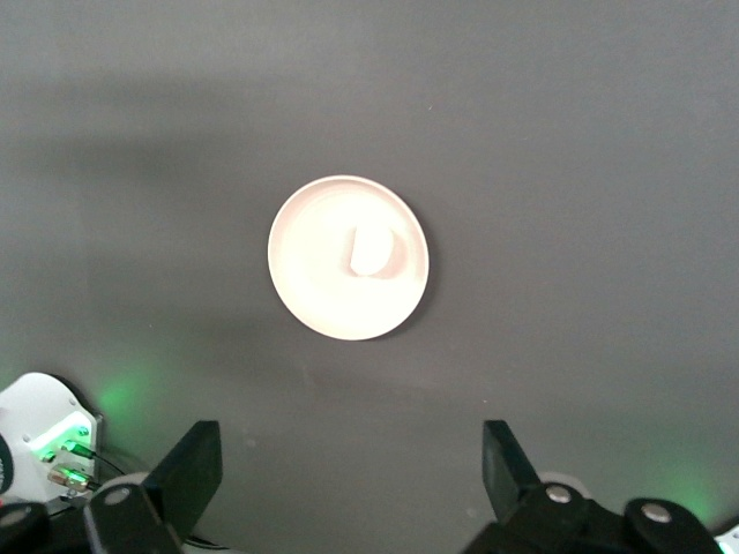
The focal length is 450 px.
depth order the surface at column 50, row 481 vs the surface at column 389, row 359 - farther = The surface at column 50, row 481.
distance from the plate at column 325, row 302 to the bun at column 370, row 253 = 10.0 cm.
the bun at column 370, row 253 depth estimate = 49.6 cm.
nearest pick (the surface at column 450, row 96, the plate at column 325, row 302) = The surface at column 450, row 96.
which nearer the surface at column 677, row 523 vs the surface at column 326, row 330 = The surface at column 677, row 523.
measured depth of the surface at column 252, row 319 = 59.5 cm.
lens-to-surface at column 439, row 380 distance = 55.9 cm.
